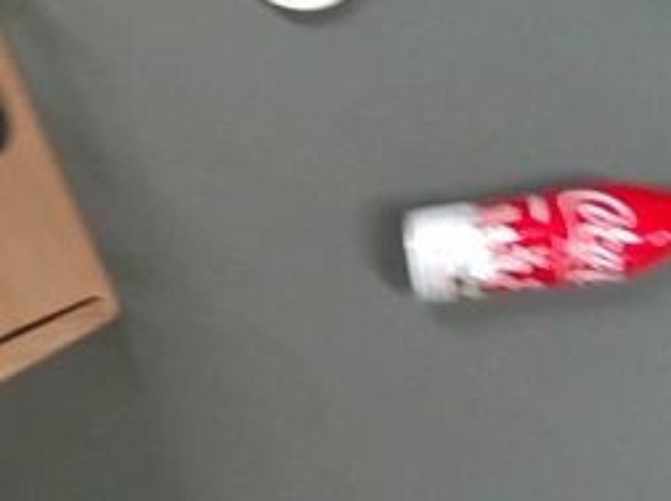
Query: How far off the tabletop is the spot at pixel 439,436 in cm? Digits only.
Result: 0.0
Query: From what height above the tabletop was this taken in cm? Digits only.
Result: 60.7
